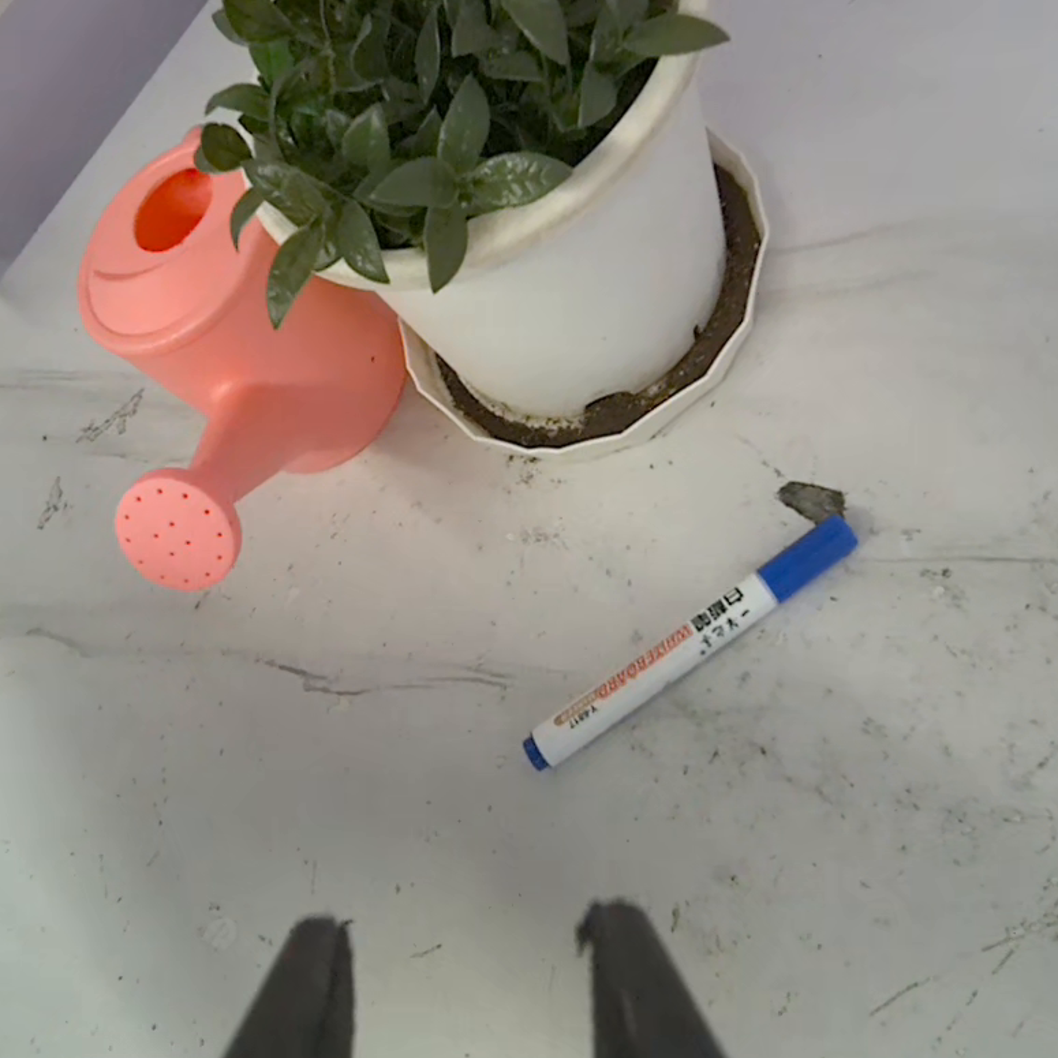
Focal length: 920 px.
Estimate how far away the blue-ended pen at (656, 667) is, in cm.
31.5
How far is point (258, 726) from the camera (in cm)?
39.8
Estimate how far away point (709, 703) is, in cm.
32.5
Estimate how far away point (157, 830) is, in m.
0.398
